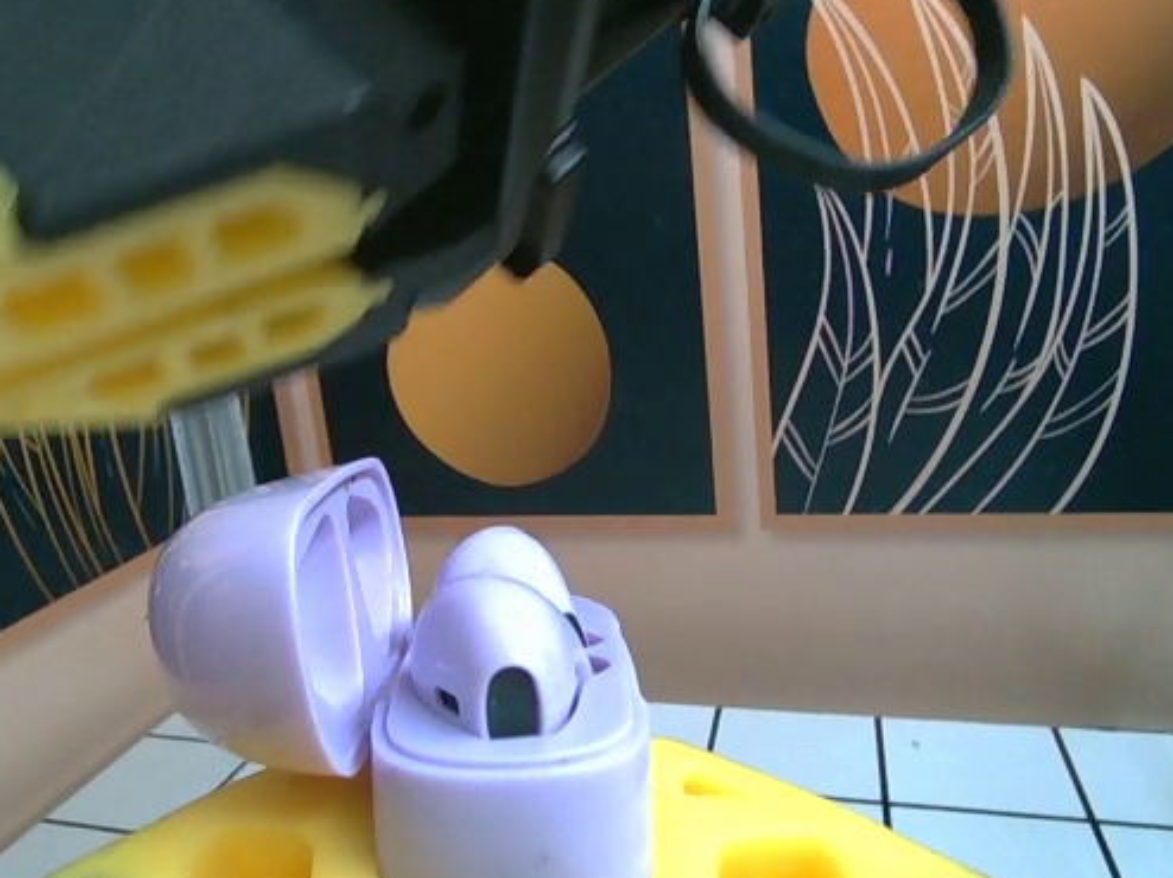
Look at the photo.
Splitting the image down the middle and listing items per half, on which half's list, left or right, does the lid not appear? Right.
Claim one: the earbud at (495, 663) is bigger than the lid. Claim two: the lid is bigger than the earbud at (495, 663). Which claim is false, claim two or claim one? Claim one.
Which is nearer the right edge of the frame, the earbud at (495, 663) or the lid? The earbud.
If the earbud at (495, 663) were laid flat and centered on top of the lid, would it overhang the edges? No.
